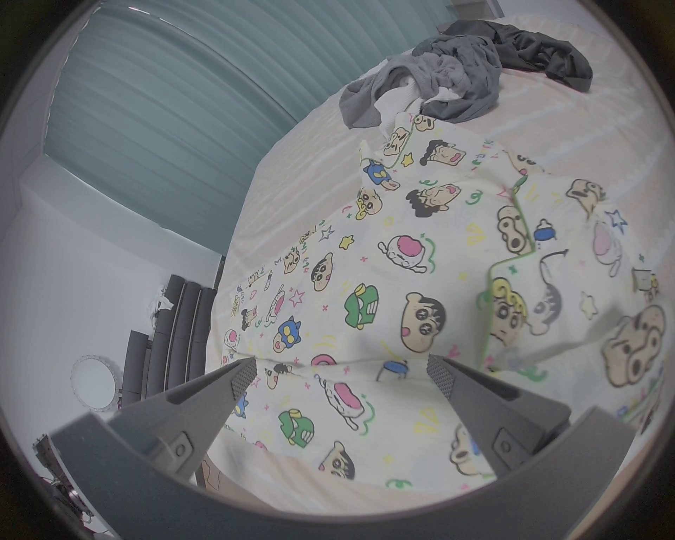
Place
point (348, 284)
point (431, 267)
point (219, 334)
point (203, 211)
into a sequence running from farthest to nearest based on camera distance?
point (203, 211) → point (219, 334) → point (348, 284) → point (431, 267)

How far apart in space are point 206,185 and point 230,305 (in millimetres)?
1517

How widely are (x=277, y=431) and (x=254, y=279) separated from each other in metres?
0.276

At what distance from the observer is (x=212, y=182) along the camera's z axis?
1.310m

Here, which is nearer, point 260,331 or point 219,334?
point 260,331

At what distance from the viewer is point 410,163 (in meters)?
0.219

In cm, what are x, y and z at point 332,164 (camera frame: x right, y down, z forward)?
(-1.0, -23.0, 36.5)

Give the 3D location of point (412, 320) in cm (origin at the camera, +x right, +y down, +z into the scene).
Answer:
(6.5, 4.3, 14.8)

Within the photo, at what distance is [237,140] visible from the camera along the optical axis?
107.7 centimetres

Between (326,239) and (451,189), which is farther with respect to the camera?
(326,239)

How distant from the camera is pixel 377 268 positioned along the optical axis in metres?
0.190

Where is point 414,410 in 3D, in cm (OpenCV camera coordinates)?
(5.7, 10.4, 10.9)

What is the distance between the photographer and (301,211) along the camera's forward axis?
0.357 meters

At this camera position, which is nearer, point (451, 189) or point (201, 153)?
point (451, 189)

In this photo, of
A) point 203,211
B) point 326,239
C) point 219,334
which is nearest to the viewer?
point 326,239

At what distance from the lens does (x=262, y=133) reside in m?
1.085

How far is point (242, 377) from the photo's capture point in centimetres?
7.5

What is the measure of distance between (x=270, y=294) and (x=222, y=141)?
1.471m

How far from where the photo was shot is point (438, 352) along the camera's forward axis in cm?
12.6

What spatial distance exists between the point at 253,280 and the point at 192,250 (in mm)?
2028

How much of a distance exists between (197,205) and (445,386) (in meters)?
2.082

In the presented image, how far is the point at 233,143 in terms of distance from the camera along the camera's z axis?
109.5cm

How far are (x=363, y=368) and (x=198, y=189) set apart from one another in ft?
6.297
